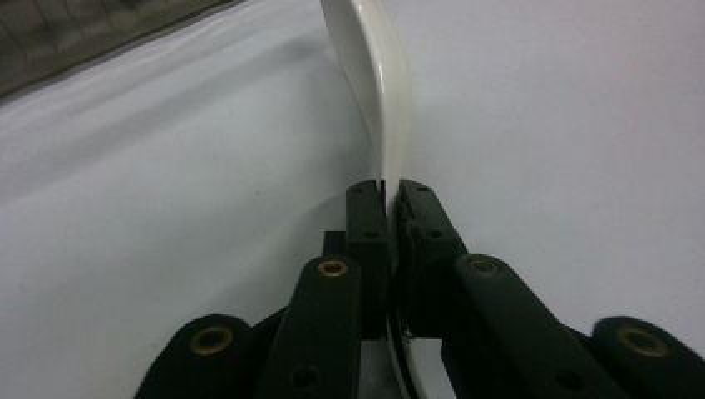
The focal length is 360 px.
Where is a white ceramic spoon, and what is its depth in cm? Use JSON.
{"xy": [371, 52], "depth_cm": 10.1}
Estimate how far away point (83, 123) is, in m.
0.12
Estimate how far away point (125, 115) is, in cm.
12.2
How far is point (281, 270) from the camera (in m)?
0.11
